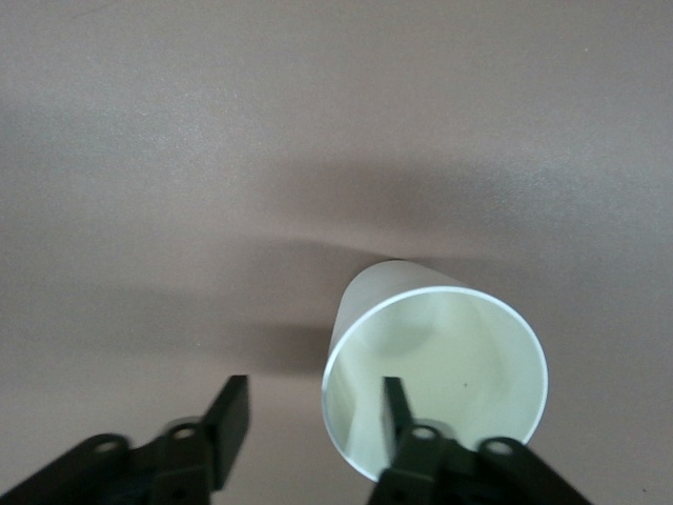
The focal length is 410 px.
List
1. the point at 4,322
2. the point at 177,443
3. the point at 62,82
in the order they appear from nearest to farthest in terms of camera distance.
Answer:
the point at 177,443 < the point at 62,82 < the point at 4,322

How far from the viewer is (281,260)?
0.687ft

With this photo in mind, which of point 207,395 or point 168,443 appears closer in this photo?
point 168,443

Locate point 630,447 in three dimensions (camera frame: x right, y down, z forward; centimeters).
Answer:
(17.7, 11.6, 24.6)

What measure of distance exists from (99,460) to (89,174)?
14.3 centimetres

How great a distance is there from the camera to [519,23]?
19.0 cm

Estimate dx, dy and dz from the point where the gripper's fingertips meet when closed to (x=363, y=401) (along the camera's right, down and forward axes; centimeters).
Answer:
(2.1, 0.1, 1.3)

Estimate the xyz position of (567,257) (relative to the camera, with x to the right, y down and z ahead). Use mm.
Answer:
(122, 0, 217)

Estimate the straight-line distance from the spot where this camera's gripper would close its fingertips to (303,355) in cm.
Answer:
5.9

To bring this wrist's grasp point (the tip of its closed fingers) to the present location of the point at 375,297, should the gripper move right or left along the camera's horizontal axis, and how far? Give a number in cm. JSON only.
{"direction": "right", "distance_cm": 2.3}

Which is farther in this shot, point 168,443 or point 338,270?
point 338,270

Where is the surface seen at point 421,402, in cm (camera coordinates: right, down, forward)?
(3.8, 6.8, 18.9)

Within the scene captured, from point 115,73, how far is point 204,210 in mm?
73

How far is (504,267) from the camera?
216 millimetres

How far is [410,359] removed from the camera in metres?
0.22

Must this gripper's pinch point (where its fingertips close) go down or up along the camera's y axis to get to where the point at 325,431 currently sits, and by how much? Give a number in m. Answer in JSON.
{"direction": "down", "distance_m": 0.038}

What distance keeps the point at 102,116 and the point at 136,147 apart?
20 millimetres

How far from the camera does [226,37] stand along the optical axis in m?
0.18

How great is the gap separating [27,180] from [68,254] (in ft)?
0.13

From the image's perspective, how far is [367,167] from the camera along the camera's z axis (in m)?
0.20

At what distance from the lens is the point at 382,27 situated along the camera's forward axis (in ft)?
0.61

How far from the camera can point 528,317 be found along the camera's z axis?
0.731 feet

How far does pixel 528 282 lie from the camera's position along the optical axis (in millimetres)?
219

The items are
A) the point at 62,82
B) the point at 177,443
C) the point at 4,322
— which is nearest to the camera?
the point at 177,443

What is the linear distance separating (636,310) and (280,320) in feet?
0.65

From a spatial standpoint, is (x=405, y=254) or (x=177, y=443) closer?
(x=177, y=443)

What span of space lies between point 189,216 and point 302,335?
0.08m
